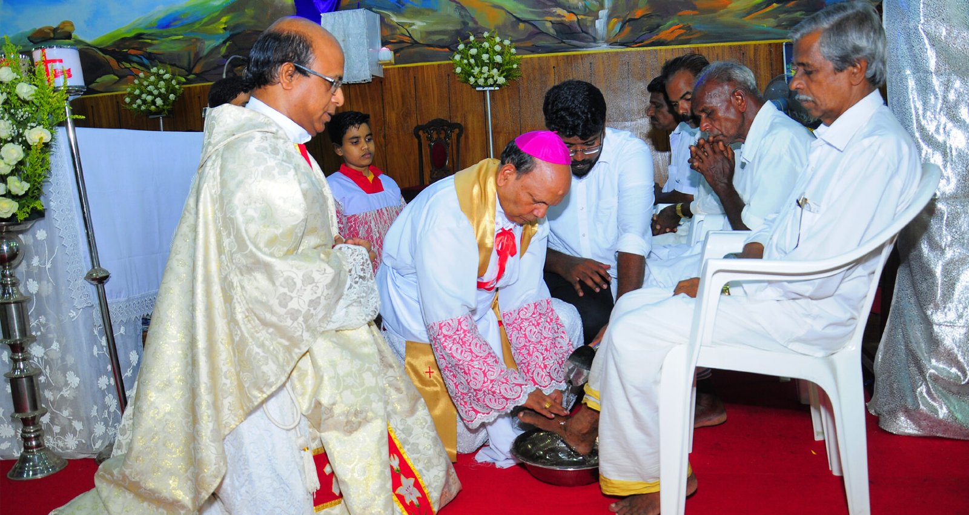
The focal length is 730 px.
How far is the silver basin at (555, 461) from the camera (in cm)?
280.9
